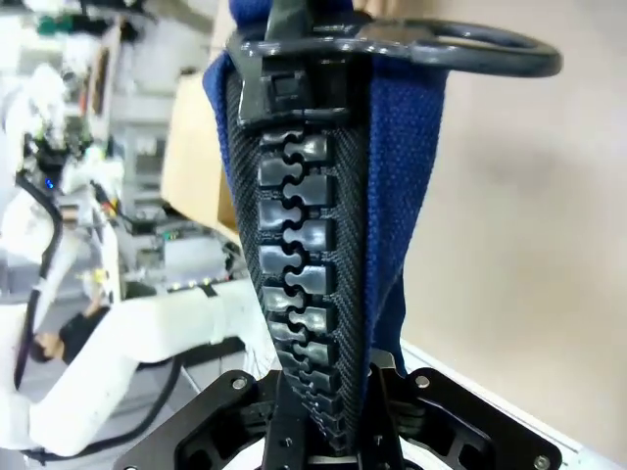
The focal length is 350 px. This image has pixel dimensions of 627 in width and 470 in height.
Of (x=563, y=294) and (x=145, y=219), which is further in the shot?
(x=145, y=219)

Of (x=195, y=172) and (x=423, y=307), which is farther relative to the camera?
(x=195, y=172)

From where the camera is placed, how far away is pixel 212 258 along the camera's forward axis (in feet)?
7.56

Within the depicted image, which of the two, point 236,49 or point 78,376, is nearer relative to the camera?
point 236,49

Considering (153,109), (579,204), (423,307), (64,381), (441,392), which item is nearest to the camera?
(441,392)

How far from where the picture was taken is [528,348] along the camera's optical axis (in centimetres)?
30.9

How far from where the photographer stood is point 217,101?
0.07m

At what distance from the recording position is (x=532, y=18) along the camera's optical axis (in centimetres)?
25.5

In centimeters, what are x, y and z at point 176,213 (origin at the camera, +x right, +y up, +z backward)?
(-87.1, 18.3, -217.3)

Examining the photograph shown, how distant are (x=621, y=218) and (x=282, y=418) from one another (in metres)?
0.32

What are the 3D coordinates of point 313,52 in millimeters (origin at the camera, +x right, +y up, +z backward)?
(0, 36, -61)

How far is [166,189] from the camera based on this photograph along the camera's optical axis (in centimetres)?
66.0

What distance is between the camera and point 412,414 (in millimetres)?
93

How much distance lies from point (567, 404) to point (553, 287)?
0.421 ft

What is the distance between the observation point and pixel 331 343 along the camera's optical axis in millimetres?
76

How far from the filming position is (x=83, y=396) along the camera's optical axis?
1.561ft

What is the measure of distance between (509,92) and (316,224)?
0.33 metres

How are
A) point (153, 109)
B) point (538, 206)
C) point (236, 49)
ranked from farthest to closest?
point (153, 109), point (538, 206), point (236, 49)

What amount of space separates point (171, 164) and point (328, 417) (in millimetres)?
646

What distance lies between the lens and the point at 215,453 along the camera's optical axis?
0.09 m

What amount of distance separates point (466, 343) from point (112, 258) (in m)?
2.14

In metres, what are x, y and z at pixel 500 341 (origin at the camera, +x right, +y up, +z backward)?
(0.197, -0.104, -0.333)

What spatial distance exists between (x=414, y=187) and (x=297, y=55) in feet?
0.12
